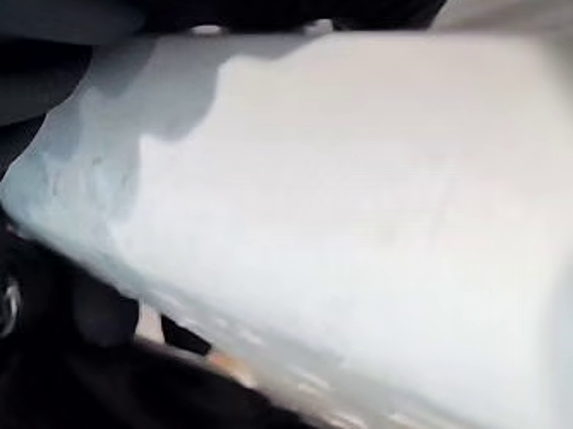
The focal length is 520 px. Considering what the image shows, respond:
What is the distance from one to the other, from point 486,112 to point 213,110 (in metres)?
0.025

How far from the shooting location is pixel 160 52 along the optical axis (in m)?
0.056

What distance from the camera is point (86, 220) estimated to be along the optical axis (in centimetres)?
6.2

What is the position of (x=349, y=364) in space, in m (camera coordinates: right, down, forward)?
(0.007, 0.017, 0.060)

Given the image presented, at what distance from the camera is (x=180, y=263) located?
6.8 centimetres

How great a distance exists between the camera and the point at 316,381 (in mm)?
70

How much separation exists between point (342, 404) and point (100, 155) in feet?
0.156

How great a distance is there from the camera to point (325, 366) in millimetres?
65

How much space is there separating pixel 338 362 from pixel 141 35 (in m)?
0.044

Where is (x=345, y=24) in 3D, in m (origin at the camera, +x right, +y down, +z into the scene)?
(0.011, -0.035, 0.102)

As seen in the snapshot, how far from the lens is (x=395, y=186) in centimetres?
4.6

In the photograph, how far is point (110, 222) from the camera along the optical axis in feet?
0.201

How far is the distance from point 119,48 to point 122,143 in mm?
11

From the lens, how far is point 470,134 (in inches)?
1.74

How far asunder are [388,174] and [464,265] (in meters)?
0.010

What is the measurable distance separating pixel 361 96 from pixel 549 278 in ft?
0.071

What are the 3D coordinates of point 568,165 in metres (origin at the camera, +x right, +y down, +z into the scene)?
(0.023, -0.004, 0.045)

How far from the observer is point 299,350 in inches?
2.58
